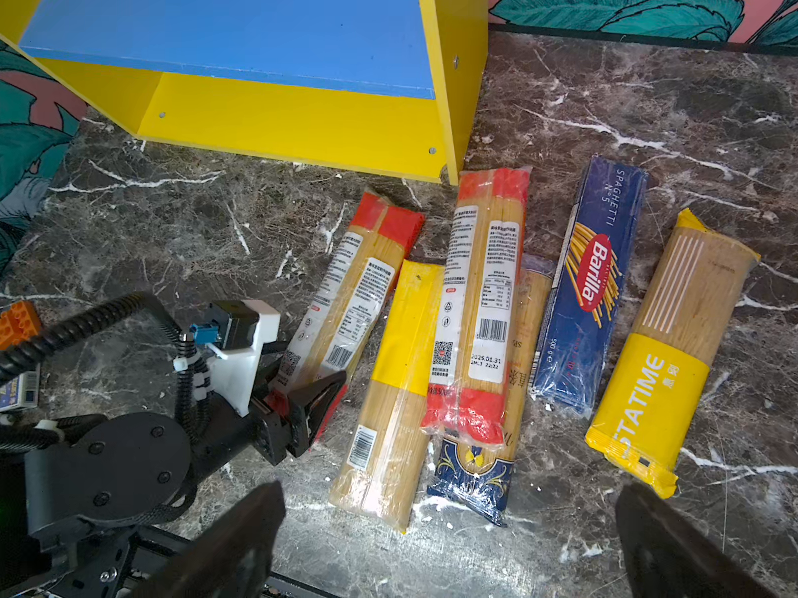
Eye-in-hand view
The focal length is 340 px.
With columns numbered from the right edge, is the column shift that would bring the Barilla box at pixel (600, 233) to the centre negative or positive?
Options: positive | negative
positive
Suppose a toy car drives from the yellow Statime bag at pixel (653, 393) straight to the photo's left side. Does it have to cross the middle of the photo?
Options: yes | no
yes
